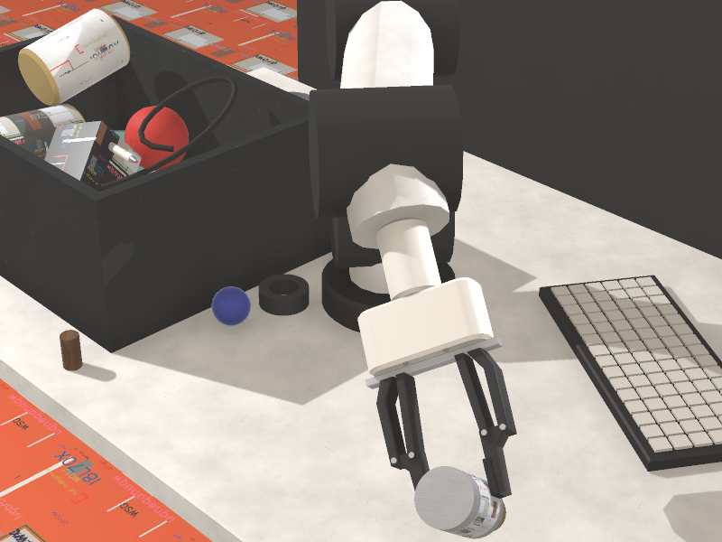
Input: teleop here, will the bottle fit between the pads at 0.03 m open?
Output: No
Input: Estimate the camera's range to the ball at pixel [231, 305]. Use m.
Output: 1.39
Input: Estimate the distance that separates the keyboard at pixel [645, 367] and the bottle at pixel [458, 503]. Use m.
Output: 0.40
